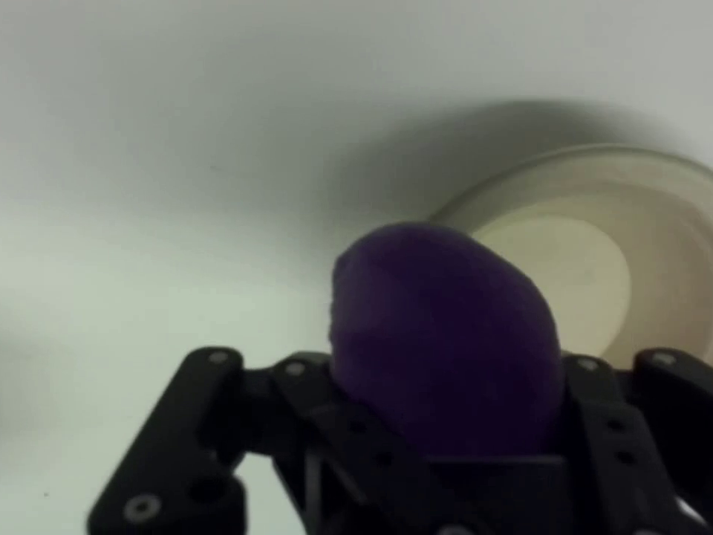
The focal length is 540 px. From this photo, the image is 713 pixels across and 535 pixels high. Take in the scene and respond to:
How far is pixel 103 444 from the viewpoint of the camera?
0.26 meters

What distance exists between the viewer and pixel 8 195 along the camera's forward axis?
20.4cm

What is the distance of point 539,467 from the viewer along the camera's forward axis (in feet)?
0.32

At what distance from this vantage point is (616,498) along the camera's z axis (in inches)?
3.16

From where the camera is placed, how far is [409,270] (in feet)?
0.42

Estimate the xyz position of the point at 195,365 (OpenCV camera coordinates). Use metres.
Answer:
(-0.036, 0.022, 0.119)

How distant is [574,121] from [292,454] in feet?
0.56

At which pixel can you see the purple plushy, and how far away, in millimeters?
(445, 320), 122 millimeters

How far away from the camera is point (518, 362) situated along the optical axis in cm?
11.9

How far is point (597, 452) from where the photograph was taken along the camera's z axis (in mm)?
93

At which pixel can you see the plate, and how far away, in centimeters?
[691,282], 22.4 centimeters

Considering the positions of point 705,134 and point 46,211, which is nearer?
point 46,211

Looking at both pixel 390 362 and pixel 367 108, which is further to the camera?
pixel 367 108

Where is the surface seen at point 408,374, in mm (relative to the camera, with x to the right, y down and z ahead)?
(11, 23, 118)

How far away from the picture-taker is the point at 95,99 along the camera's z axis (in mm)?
194

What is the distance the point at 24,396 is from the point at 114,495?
197 mm

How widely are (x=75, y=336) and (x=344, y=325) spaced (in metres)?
0.16

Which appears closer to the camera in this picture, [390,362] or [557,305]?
[390,362]

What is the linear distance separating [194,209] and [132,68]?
0.06 metres
